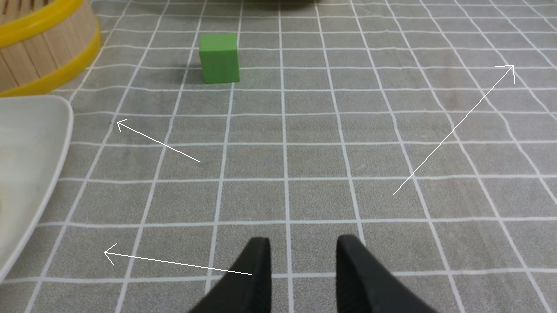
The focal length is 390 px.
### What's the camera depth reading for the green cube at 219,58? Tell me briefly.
Along the camera's viewing axis, the green cube at 219,58 is 14.7 inches out.

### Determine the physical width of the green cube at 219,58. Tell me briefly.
Width-wise, the green cube at 219,58 comes in at 1.4 inches.

